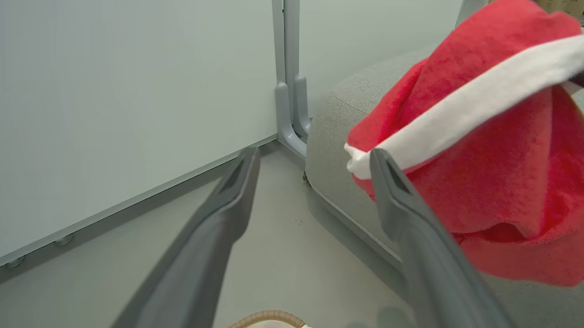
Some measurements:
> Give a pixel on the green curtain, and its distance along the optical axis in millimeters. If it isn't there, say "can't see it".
can't see it
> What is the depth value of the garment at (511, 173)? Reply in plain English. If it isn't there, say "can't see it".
The depth of the garment at (511, 173) is 135mm.
